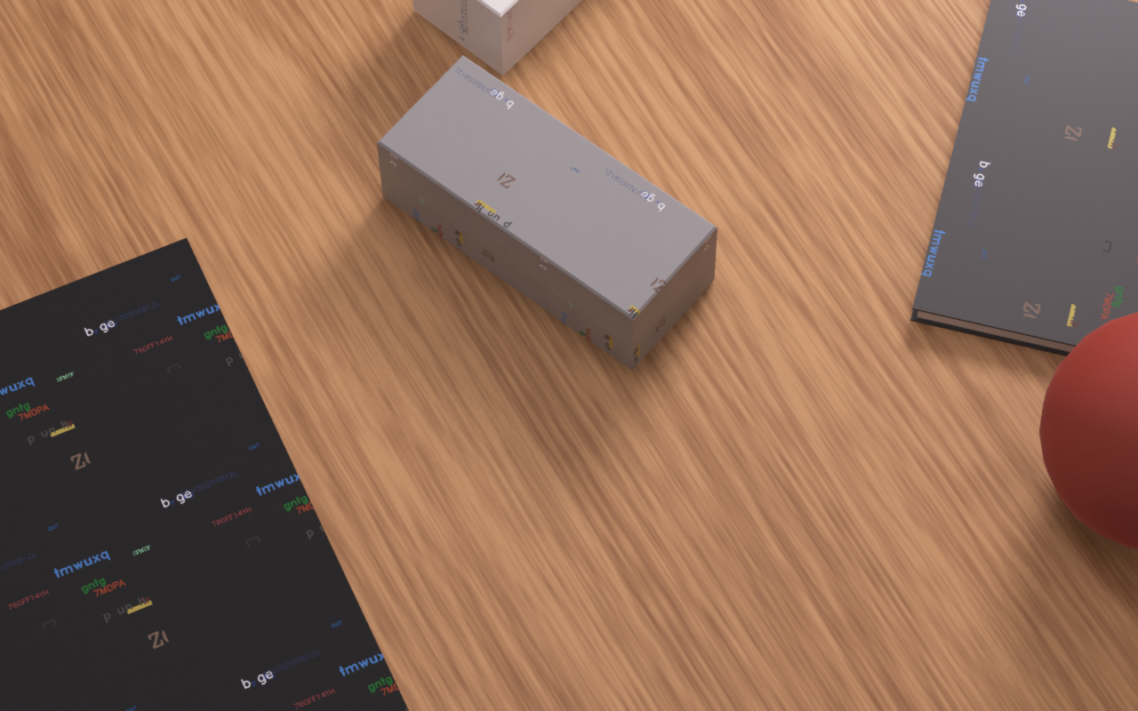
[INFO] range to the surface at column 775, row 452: 1.175 m
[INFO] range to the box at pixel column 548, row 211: 1.179 m
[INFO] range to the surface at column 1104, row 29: 1.248 m
